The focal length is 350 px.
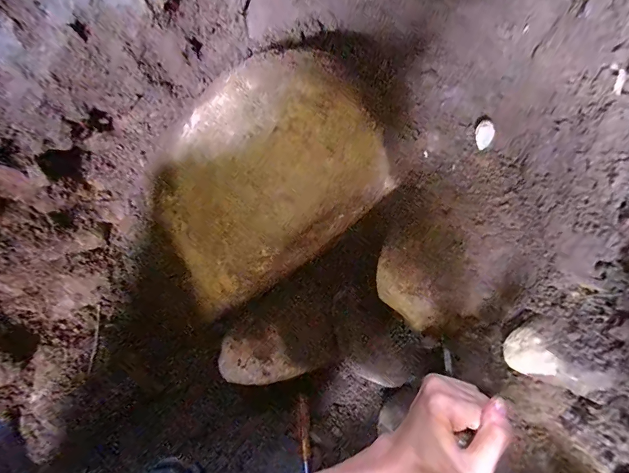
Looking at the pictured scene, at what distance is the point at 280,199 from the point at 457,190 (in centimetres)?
20.3

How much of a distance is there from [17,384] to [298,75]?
49.5 centimetres

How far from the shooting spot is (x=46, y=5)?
1.046 feet

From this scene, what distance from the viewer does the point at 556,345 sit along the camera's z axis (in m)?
0.334

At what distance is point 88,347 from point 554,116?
613mm

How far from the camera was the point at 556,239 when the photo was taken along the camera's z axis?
13.90 inches

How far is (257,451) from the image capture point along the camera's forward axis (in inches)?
20.49

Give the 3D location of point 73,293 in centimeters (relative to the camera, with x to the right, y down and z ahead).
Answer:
(-32.5, 7.7, 47.7)

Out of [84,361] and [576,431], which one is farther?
[84,361]

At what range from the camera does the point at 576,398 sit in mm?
347

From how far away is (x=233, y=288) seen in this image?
0.432 metres

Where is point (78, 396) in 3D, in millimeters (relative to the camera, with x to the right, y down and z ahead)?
(-316, 213, 473)

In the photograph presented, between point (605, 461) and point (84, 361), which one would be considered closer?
point (605, 461)

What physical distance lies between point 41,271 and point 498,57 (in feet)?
1.951

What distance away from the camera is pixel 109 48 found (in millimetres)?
366

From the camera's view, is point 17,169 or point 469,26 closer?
point 469,26

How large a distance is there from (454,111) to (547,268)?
203 mm

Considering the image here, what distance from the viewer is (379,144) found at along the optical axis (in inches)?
13.85

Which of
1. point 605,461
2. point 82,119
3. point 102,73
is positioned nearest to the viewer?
point 605,461

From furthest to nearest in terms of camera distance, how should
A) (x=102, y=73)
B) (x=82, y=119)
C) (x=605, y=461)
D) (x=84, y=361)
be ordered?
1. (x=84, y=361)
2. (x=82, y=119)
3. (x=102, y=73)
4. (x=605, y=461)

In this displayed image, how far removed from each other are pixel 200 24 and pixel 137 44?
0.237 ft

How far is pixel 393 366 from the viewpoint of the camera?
524mm

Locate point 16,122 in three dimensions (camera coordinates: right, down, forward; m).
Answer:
(-0.312, -0.119, 0.371)
